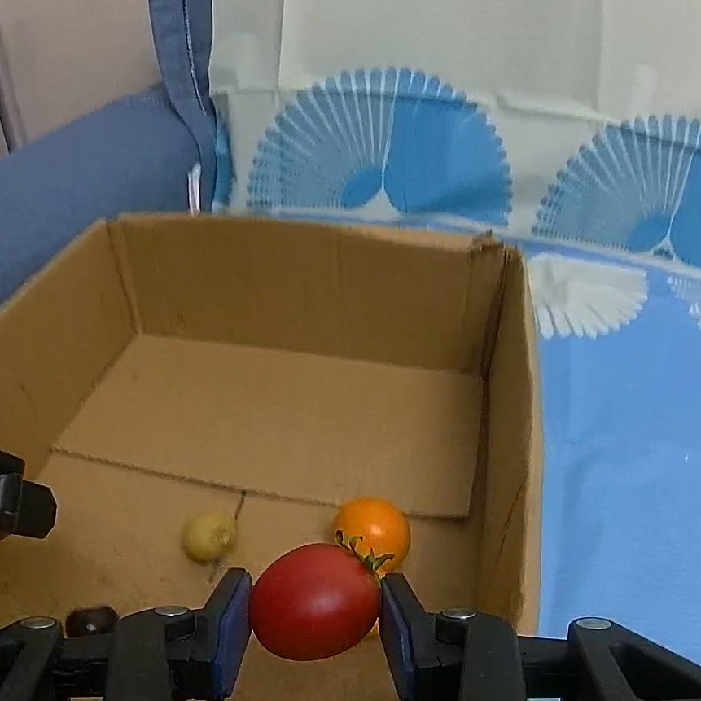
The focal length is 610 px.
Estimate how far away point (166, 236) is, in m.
0.398
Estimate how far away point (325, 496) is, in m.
0.344
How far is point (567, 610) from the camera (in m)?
0.310
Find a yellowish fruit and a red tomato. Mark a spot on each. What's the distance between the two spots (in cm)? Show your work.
Yellowish fruit: at (211, 534), depth ~ 30.8 cm
Red tomato: at (315, 603), depth ~ 12.7 cm
Offset in the image plane ~ 5.6 cm
Depth offset = 30.8 - 12.7 = 18.1 cm
Total distance = sqrt(offset in the image plane**2 + depth offset**2) = sqrt(5.6**2 + 18.1**2) = 18.9 cm
